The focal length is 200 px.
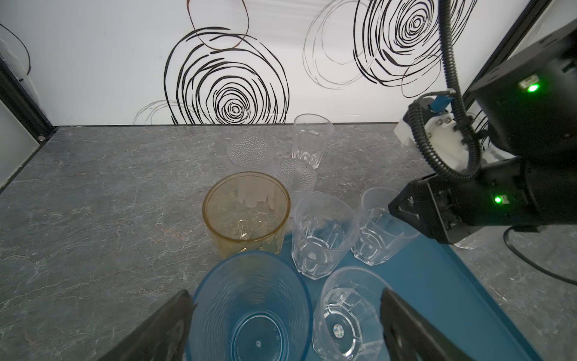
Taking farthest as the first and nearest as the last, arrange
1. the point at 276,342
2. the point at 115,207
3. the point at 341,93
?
the point at 341,93, the point at 115,207, the point at 276,342

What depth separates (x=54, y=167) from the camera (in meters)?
0.376

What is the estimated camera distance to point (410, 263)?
32.8cm

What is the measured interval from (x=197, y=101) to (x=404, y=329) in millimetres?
584

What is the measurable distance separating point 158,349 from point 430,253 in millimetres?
403

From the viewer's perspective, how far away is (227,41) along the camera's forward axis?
1.509ft

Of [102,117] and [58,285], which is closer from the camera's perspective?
[58,285]

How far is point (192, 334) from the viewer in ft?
0.417

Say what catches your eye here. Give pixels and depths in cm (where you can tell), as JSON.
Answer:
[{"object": "blue tumbler", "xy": [249, 312], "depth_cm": 25.4}, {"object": "tall clear tumbler", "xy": [312, 140]}, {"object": "amber tumbler", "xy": [246, 212]}]

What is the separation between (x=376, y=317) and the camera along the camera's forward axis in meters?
0.225

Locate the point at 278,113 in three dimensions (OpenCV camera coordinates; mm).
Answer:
(-26, -191, 595)

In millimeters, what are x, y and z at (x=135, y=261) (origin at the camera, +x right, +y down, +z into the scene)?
(-213, 103, 285)

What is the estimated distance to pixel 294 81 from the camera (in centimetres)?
54.7

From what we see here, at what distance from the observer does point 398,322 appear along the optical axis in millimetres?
78

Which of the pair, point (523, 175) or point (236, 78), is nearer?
point (523, 175)

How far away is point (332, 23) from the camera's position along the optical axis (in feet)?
1.561

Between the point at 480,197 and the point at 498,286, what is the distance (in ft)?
0.845

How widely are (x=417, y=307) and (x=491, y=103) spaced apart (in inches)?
10.29
